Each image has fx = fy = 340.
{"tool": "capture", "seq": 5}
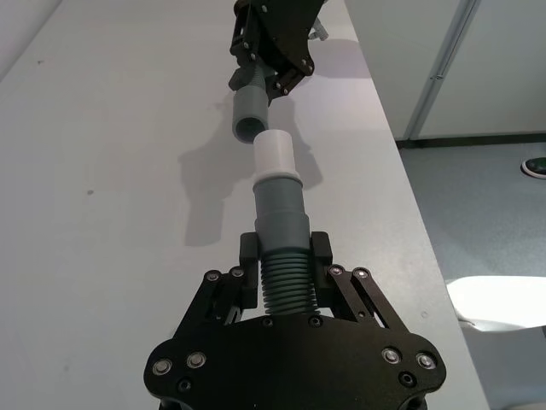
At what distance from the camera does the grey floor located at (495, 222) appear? Roughly 123.9 cm.
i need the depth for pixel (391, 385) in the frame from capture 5 Roughly 9.8 cm.
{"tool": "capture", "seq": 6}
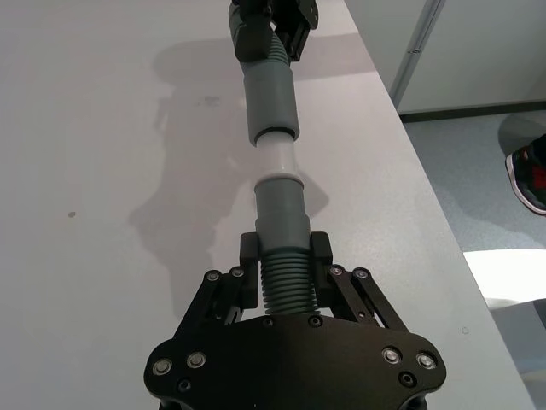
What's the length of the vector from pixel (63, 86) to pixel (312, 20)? Roughly 26.5 cm.
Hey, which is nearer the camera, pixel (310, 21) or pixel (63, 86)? Pixel (310, 21).
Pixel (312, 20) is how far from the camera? Roughly 22.3 cm.
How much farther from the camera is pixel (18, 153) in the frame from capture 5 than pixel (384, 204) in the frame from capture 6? 4.6 cm.
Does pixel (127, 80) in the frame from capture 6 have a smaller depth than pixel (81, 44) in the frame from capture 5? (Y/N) Y.
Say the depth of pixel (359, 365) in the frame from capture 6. Roughly 10.9 cm.
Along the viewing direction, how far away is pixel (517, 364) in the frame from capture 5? Roughly 63.0 cm.
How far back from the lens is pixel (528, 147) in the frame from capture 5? Roughly 151.4 cm.
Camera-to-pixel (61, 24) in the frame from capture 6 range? Roughly 39.6 cm.
